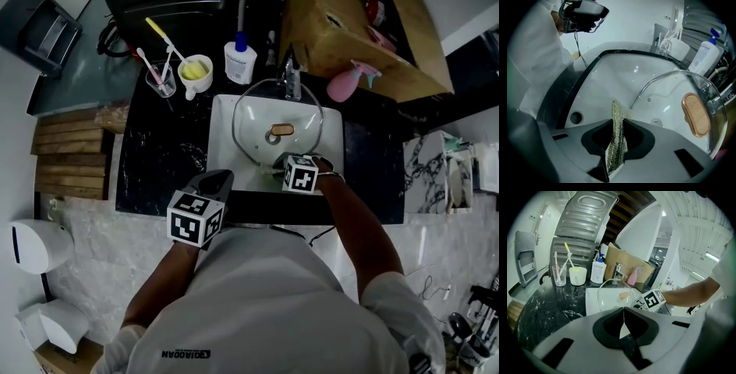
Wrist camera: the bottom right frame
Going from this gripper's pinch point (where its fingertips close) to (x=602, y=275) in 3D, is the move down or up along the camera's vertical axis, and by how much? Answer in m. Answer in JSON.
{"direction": "up", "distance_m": 0.093}

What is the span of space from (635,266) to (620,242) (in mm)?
1624

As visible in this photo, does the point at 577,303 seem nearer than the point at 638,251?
Yes

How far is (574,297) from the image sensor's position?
0.184m

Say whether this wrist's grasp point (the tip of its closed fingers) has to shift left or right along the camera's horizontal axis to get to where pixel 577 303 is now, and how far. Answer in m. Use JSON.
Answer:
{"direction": "left", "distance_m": 0.188}

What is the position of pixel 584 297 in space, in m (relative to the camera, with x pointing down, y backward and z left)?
(0.075, -0.213, 0.172)

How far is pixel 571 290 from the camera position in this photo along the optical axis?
0.213 m

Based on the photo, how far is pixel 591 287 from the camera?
0.313 m

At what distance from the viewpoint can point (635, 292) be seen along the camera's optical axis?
1.575 feet

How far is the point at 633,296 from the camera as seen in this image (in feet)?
1.436

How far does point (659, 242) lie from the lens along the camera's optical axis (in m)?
3.911

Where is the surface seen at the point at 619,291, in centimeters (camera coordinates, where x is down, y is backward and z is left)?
(7.8, -41.7, 2.0)

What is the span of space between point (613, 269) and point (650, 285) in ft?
5.111

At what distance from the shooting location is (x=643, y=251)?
3.068 ft

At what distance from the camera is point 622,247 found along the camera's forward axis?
1.517 meters

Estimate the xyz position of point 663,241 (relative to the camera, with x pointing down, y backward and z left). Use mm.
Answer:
(-3647, -3525, -3821)

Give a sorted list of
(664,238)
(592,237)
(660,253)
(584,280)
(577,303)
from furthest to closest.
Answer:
(660,253), (664,238), (592,237), (584,280), (577,303)

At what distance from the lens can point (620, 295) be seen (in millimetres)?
316

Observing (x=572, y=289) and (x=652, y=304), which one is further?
(x=572, y=289)

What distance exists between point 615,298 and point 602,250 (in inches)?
49.31

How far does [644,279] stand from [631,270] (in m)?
0.341

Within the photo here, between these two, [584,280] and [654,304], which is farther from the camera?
[584,280]

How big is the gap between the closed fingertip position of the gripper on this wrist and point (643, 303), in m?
0.159

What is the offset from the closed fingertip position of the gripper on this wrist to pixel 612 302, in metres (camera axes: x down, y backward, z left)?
(0.077, -0.209, 0.068)

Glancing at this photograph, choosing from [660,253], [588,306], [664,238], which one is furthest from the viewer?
[660,253]

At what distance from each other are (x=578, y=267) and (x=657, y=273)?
1951 millimetres

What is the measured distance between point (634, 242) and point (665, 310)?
56.01 inches
